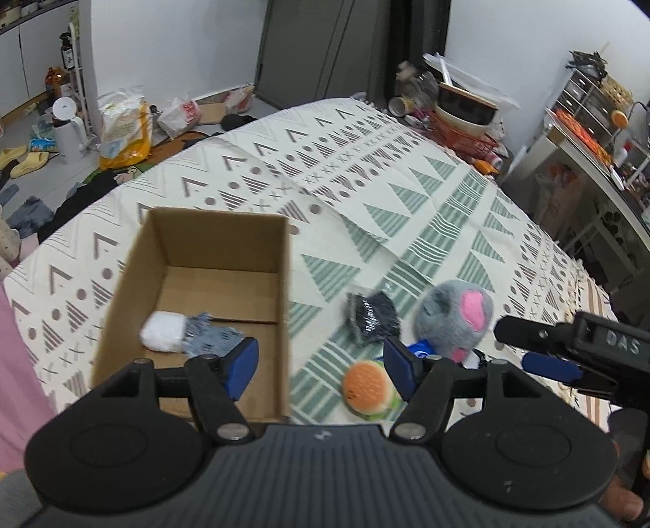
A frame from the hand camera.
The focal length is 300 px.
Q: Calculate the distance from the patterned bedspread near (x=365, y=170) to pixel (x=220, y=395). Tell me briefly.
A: They're about 50.9 centimeters apart.
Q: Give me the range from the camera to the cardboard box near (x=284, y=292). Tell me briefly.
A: 24.9 centimeters, roughly.
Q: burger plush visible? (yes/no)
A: yes
